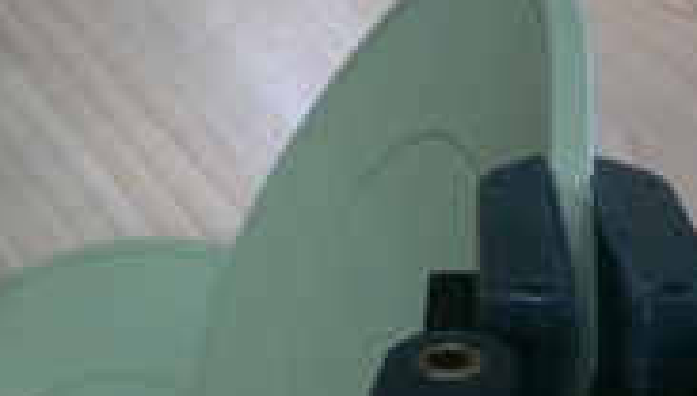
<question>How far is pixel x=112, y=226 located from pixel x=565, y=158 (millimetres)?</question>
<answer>about 185 mm</answer>
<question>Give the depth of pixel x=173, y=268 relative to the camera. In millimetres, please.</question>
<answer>about 244 mm</answer>
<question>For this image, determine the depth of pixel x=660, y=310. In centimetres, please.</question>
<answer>about 7.2 cm</answer>
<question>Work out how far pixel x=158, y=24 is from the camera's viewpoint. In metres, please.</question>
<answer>about 0.292 m</answer>
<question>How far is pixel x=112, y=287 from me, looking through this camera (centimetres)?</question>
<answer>about 24.5 cm</answer>
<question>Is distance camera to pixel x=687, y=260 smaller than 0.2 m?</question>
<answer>yep</answer>
